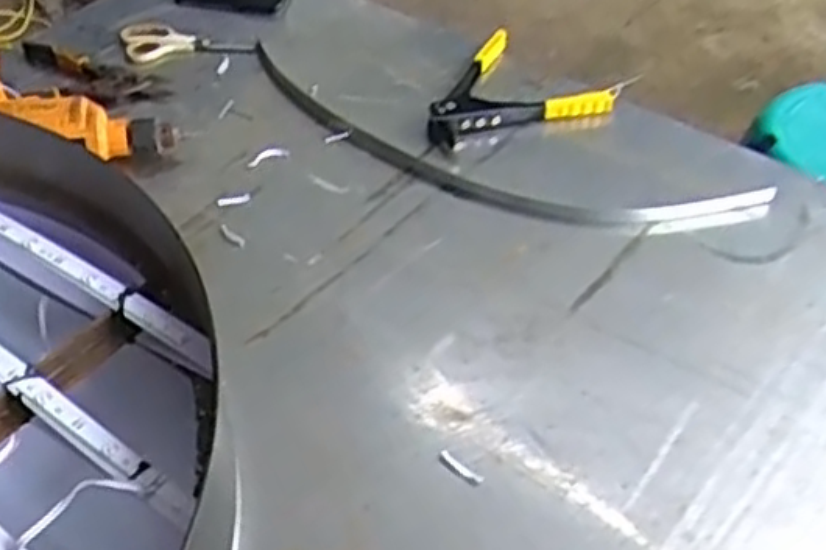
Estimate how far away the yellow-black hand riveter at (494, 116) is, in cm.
131.3
